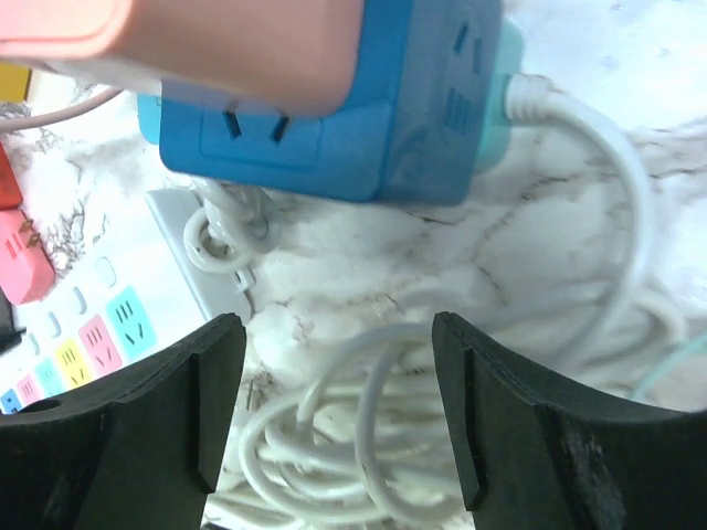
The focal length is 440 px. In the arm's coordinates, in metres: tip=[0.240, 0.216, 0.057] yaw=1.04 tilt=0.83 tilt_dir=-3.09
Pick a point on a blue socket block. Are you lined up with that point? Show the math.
Blue socket block: pixel (126, 311)
Going straight down, the gripper lands at: (394, 294)
Error right in the image ≈ -0.143 m
Error up in the image ≈ -0.020 m
Image right, in the arm's axes = (cos(yaw), sin(yaw)) = (cos(1.04), sin(1.04)) = (0.506, 0.862)
Image up, in the arm's axes = (-sin(yaw), cos(yaw)) = (-0.862, 0.506)
Move = error right * image right + error up * image up = -0.143 * (0.506, 0.862) + (-0.020) * (-0.862, 0.506) = (-0.055, -0.133) m
Goal = tip + move = (0.240, 0.216) + (-0.055, -0.133) = (0.185, 0.083) m
Length of the move = sqrt((-0.055)^2 + (-0.133)^2) = 0.144 m
Lined up (within 0.02 m)? 0.144 >= 0.02, so no
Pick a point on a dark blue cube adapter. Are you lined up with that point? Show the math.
Dark blue cube adapter: pixel (421, 124)
Going straight down, the gripper lands at: (394, 294)
Error right in the image ≈ 0.044 m
Error up in the image ≈ 0.059 m
Image right, in the arm's axes = (cos(yaw), sin(yaw)) = (cos(1.04), sin(1.04)) = (0.506, 0.862)
Image up, in the arm's axes = (-sin(yaw), cos(yaw)) = (-0.862, 0.506)
Move = error right * image right + error up * image up = 0.044 * (0.506, 0.862) + 0.059 * (-0.862, 0.506) = (-0.029, 0.068) m
Goal = tip + move = (0.240, 0.216) + (-0.029, 0.068) = (0.211, 0.284) m
Length of the move = sqrt((-0.029)^2 + 0.068^2) = 0.074 m
Lined up (within 0.02 m)? 0.074 >= 0.02, so no
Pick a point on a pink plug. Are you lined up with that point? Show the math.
Pink plug: pixel (25, 267)
Going straight down, the gripper lands at: (394, 294)
Error right in the image ≈ -0.290 m
Error up in the image ≈ -0.013 m (measured in the arm's xy plane; from this camera angle, the point appears above the landing spot)
Image right, in the arm's axes = (cos(yaw), sin(yaw)) = (cos(1.04), sin(1.04)) = (0.506, 0.862)
Image up, in the arm's axes = (-sin(yaw), cos(yaw)) = (-0.862, 0.506)
Move = error right * image right + error up * image up = -0.290 * (0.506, 0.862) + (-0.013) * (-0.862, 0.506) = (-0.136, -0.257) m
Goal = tip + move = (0.240, 0.216) + (-0.136, -0.257) = (0.104, -0.041) m
Length of the move = sqrt((-0.136)^2 + (-0.257)^2) = 0.291 m
Lined up (within 0.02 m)? 0.291 >= 0.02, so no
